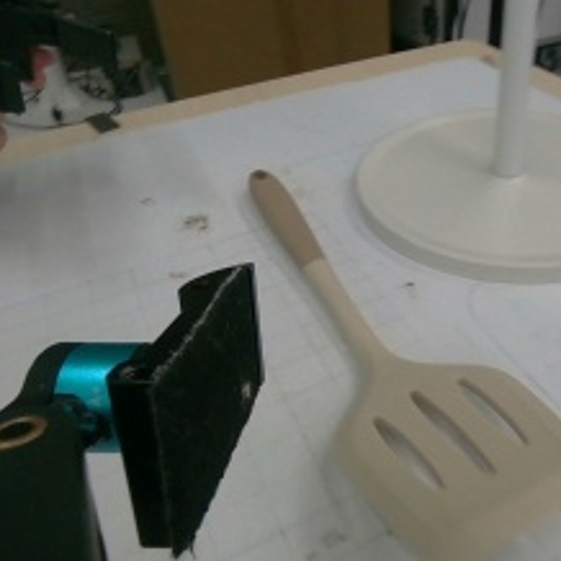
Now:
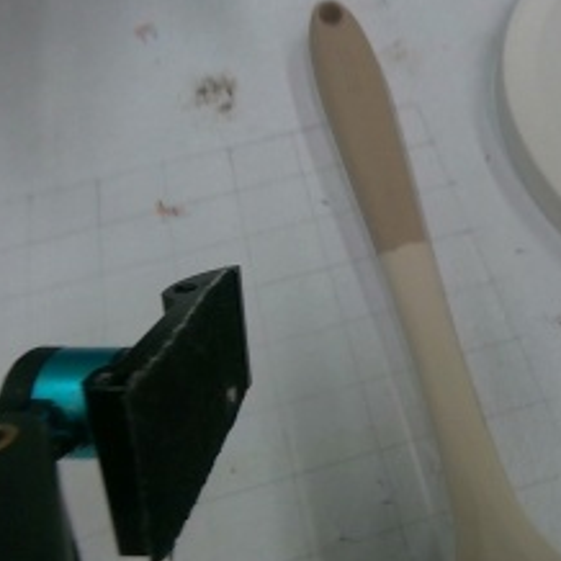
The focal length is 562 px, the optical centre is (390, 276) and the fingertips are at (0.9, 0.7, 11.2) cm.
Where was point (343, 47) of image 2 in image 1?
[269, 188]
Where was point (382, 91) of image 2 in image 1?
[294, 202]
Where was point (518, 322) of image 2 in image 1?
[382, 290]
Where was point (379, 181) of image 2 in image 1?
[297, 238]
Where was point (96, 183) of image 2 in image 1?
[130, 270]
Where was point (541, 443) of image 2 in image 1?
[401, 334]
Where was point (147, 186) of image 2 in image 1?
[163, 267]
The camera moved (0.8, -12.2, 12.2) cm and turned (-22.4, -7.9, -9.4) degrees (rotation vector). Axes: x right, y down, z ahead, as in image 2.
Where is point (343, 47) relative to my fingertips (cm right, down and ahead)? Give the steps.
In image 1: (269, 188)
Lens distortion: small
With the camera's turn undone = (269, 188) rotated by (22.4, 7.9, 9.4) degrees = (374, -76)
Disparity in y = -76 − 47 = -123 px
Pixels from centre = -76 − 276 = -352 px
Depth = (focal length × move down − pixels from centre × move ahead) / disparity = (562 × (-12.2) − (-352) × 12.2) / (-123) = (-6856.4 − (-4294.4)) / (-123) = -2562 / (-123) = 20.8 cm
Right of the camera = (x − centre x) × depth / focal length = (343 − 390) × 20.8 / 562 = -1.7 cm
Down from the camera = (y − centre y) × depth / focal length = (47 − 276) × 20.8 / 562 = -8.5 cm
From the fingertips = (right, down, depth) − fingertips = (-1.7, -8.5, 20.8) − (0.9, 0.7, 11.2) = (-2.6, -9.2, 9.6) cm
Between the fingers? no
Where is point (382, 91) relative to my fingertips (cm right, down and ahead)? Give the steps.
In image 1: (294, 202)
Lens distortion: small
With the camera's turn undone = (294, 202) rotated by (22.4, 7.9, 9.4) degrees = (400, -55)
Disparity in y = -55 − 91 = -146 px
Pixels from centre = -55 − 276 = -331 px
Depth = (focal length × move down − pixels from centre × move ahead) / disparity = (562 × (-12.2) − (-331) × 12.2) / (-146) = (-6856.4 − (-4038.2)) / (-146) = -2818.2 / (-146) = 19.3 cm
Right of the camera = (x − centre x) × depth / focal length = (382 − 390) × 19.3 / 562 = -0.3 cm
Down from the camera = (y − centre y) × depth / focal length = (91 − 276) × 19.3 / 562 = -6.4 cm
From the fingertips = (right, down, depth) − fingertips = (-0.3, -6.4, 19.3) − (0.9, 0.7, 11.2) = (-1.2, -7.1, 8.1) cm
Between the fingers? no
